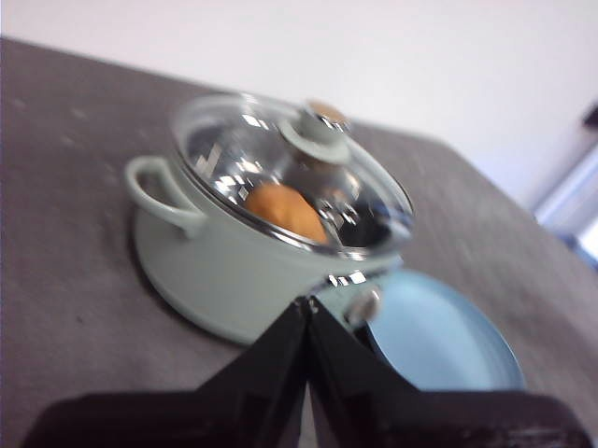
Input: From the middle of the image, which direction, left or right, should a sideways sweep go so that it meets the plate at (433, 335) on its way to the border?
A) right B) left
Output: A)
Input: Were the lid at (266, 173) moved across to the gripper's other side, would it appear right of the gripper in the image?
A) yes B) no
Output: A)
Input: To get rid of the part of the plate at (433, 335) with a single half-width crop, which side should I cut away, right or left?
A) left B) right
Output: B)
